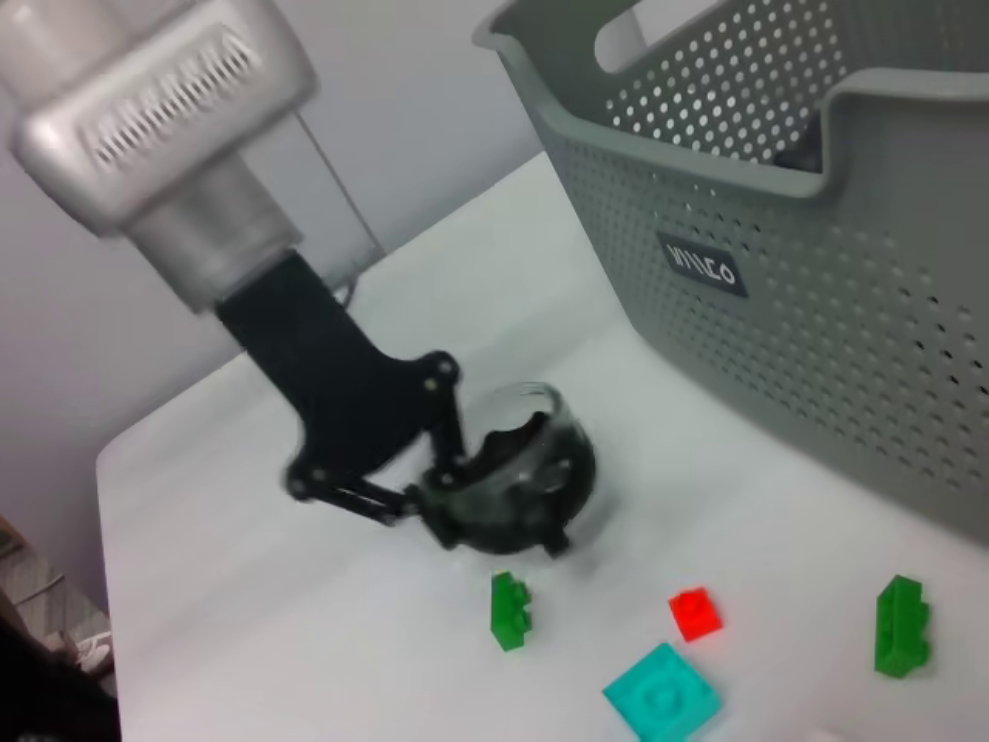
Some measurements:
Query: Please work out how wide the dark red block seen at (696, 614) is. [metres] Number only.
Result: 0.015
Query: What would a ruler say the green block seen at (901, 611) is, lengthwise (metres)? Number only.
Result: 0.034
Query: depth of the green block seen at (901, 611)
[metres] Number only.
Result: 0.327
